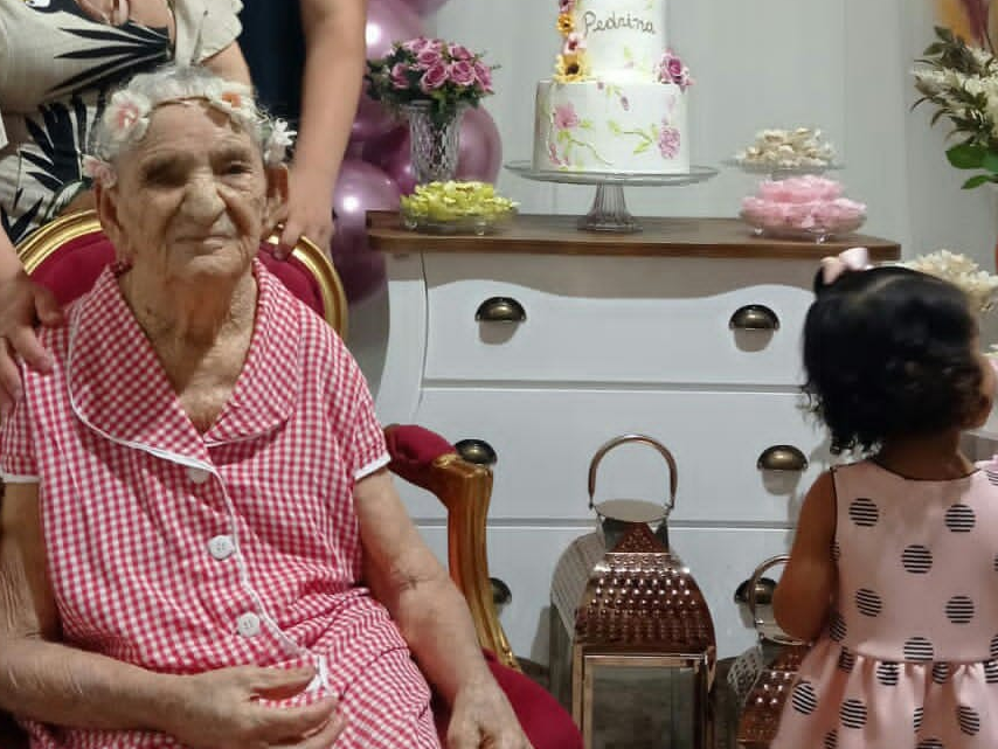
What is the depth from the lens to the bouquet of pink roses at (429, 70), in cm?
305.9
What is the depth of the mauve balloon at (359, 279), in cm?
328.7
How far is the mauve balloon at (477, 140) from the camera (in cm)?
336.3
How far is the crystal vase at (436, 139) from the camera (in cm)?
311.9
